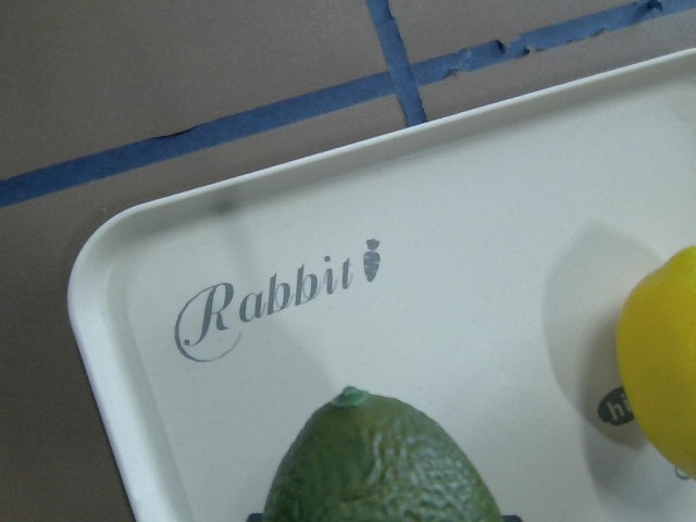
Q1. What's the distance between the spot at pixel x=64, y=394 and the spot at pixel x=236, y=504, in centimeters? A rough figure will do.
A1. Roughly 8 centimeters in a straight line.

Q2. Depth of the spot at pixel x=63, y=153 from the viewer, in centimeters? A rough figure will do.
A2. Estimated at 19 centimeters.

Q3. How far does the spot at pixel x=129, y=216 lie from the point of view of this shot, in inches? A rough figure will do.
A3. The spot at pixel x=129, y=216 sits about 7 inches away.

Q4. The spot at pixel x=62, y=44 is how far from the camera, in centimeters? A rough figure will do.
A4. It's about 19 centimeters away.

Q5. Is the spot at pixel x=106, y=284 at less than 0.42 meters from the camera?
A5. yes

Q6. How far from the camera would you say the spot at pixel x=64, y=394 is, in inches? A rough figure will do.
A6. Its depth is about 7 inches.

